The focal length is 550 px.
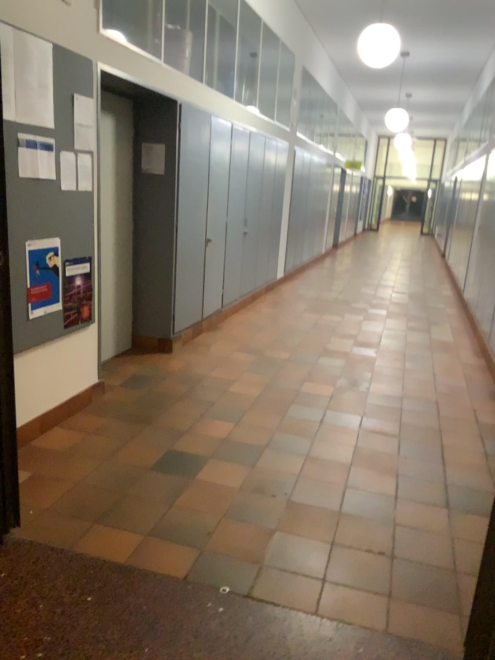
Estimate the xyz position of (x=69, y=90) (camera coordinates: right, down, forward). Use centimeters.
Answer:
(-99, -130, 306)

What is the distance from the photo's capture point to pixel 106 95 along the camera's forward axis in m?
4.12

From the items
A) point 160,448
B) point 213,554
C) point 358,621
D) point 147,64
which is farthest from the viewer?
point 147,64

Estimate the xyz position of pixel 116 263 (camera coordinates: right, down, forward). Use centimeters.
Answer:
(-110, -50, 459)

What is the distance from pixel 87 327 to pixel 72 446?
824 millimetres

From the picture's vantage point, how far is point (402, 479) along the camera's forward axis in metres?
2.95

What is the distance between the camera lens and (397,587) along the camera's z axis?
2107 mm

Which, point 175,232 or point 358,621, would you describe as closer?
point 358,621

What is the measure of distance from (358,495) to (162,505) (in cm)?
99

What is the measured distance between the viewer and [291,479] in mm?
2877

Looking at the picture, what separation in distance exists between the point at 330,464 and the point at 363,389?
1.31 metres

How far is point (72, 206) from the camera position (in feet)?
10.4

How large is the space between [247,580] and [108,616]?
0.53m

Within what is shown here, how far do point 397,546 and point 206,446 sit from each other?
1.23 m

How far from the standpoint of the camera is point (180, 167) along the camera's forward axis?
462 centimetres

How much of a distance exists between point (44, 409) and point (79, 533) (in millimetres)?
1082

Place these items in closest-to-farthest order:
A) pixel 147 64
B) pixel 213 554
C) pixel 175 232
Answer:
pixel 213 554 → pixel 147 64 → pixel 175 232

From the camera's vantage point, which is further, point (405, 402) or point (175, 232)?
point (175, 232)

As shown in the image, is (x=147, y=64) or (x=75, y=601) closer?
(x=75, y=601)

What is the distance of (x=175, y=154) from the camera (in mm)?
4570

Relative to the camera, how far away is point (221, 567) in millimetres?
2162

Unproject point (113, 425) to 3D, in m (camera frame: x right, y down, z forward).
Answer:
(-0.82, 0.63, 3.35)

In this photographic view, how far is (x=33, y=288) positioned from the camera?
291 cm
